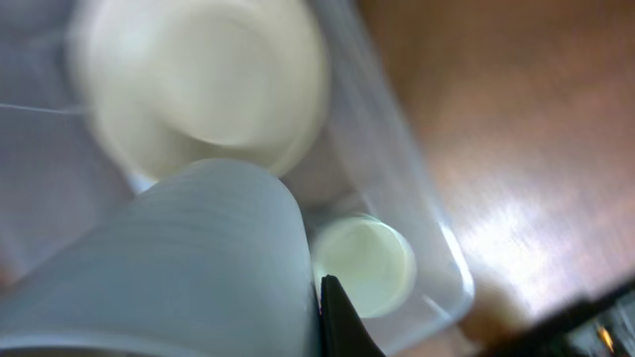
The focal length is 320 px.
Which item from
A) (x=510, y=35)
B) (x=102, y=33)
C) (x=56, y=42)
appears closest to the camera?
(x=102, y=33)

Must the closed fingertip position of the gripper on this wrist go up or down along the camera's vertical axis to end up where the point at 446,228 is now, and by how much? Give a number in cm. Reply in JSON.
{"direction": "down", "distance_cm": 2.5}

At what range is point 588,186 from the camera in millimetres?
409

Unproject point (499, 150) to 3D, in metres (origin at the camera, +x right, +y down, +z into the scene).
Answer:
(0.221, -0.036, 0.391)

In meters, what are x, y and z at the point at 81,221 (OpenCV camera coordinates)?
(-0.244, 0.043, 0.329)

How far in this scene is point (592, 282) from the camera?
0.413m

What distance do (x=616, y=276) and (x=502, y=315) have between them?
0.553 ft

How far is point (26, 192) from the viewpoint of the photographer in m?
0.322

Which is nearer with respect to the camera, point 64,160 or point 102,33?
point 102,33

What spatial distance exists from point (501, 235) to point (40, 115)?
52.9 cm

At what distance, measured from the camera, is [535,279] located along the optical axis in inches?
15.81

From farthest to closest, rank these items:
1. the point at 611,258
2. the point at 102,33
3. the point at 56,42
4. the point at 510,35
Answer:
the point at 611,258 → the point at 510,35 → the point at 56,42 → the point at 102,33

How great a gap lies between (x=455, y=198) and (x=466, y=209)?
2.0 cm

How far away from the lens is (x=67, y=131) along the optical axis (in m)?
0.326

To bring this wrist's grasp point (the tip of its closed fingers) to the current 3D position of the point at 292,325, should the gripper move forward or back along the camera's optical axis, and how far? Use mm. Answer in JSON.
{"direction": "back", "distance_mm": 29}

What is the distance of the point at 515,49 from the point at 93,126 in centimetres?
48.9

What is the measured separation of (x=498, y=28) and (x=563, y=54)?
0.093 m

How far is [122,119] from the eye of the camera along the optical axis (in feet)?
1.002

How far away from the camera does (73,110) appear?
1.071ft

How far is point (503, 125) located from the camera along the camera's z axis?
0.391m

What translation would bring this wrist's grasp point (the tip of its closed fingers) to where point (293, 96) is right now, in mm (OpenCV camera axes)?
(-24, -116, 224)

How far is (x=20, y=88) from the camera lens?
0.320 meters

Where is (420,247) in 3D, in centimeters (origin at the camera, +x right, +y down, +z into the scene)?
(12.0, 8.0, 38.0)

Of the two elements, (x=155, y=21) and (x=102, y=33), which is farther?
(x=155, y=21)

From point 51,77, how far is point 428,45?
0.407 m

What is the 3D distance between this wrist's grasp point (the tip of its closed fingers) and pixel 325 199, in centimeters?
26.8

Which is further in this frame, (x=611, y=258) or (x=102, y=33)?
(x=611, y=258)
